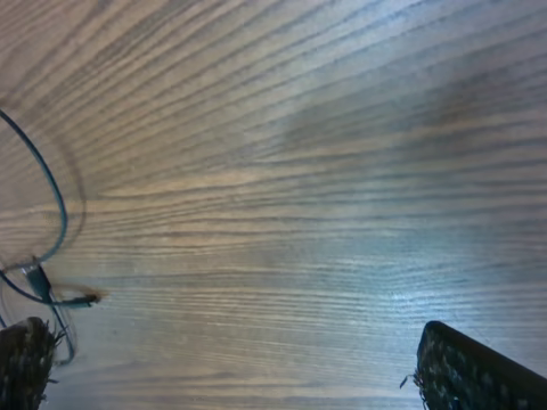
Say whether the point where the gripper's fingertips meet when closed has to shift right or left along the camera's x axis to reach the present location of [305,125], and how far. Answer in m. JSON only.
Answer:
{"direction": "right", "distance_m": 0.026}

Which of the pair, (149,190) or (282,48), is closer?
(282,48)

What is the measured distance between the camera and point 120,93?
234 millimetres

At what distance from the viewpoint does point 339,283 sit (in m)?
0.228

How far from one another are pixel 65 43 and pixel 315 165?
0.611ft

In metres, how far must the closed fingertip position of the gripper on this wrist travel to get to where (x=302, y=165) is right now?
0.130

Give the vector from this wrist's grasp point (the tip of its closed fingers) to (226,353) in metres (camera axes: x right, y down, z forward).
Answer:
(-0.029, 0.082, 0.193)

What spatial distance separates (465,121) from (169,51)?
6.33 inches

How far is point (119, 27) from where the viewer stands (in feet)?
0.711

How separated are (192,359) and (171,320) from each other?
3.9cm

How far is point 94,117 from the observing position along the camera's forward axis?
24.9cm

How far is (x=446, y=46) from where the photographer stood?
0.166 m

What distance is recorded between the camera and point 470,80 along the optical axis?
6.60 inches

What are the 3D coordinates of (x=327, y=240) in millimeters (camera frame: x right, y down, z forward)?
(31, 21, 220)

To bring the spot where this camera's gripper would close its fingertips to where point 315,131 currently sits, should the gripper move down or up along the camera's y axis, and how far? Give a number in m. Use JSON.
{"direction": "up", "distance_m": 0.073}

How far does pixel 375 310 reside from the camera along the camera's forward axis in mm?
226

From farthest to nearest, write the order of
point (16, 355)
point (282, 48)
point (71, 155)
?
1. point (71, 155)
2. point (282, 48)
3. point (16, 355)

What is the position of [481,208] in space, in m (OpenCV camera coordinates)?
(0.099, 0.002, 0.185)

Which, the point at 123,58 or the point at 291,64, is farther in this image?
the point at 123,58

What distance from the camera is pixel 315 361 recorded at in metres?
0.258

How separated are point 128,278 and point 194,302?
0.064 meters

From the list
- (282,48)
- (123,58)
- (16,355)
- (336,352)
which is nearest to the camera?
(16,355)

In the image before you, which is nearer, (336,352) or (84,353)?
(336,352)

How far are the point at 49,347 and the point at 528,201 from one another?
19.7 cm

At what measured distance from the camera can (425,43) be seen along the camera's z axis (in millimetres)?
168

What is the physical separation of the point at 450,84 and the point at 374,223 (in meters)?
0.077

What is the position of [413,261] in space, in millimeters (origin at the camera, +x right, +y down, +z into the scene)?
(75, 30, 207)
